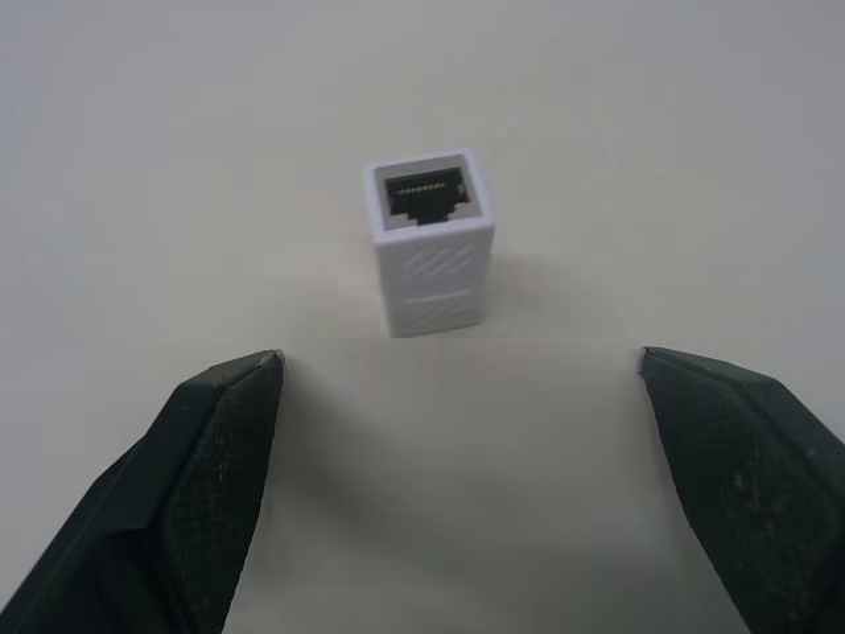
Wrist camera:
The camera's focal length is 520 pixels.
1. open gripper how much for the white coupler? (Unit: millimeters)
About 19 mm.
2. how far away is the white coupler from the camera in this shot
(Unit: millimeters)
About 82 mm.
